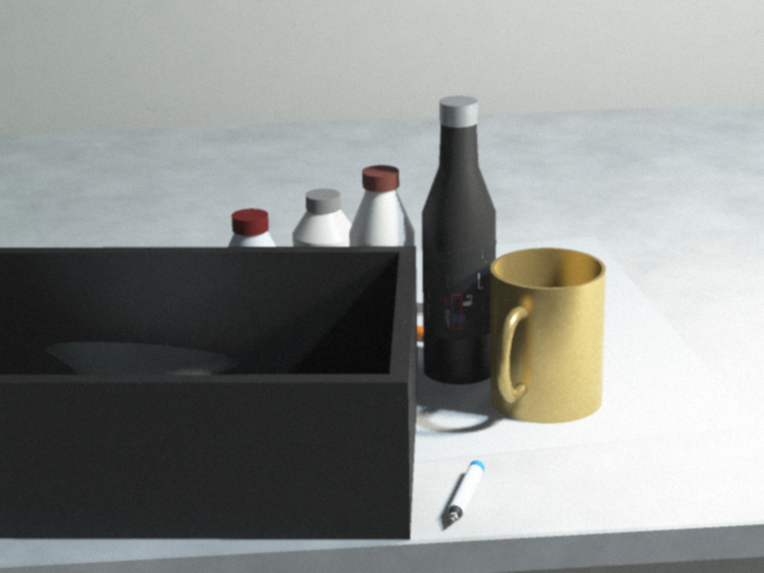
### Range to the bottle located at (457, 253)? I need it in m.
1.57 meters or so.

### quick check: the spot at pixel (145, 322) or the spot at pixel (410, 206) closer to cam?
It looks like the spot at pixel (145, 322) is nearer.

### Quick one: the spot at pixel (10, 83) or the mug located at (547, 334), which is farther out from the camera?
The spot at pixel (10, 83) is the farther one.

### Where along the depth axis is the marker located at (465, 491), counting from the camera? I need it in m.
Roughly 1.42 meters.

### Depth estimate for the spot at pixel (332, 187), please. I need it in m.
Roughly 2.08 meters from the viewpoint.

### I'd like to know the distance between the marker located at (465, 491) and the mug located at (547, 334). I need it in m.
My estimate is 0.16 meters.

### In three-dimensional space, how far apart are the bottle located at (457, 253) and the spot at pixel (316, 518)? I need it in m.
~0.29 meters

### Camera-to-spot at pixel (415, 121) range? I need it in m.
About 2.30 meters from the camera.

